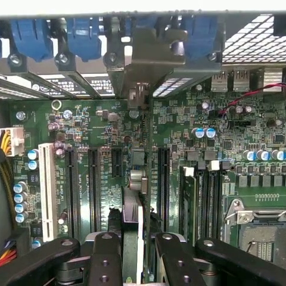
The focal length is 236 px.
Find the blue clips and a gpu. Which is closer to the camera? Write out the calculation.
Blue clips: at (30, 36), depth ≈ 8.3 cm
Gpu: at (133, 208), depth ≈ 13.6 cm
Depths: 8.3 < 13.6
Closer to the camera: blue clips
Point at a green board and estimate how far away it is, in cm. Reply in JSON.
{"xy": [110, 130], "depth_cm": 20.8}
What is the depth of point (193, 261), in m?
0.085
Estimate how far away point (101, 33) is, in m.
0.092
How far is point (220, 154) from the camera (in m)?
0.209
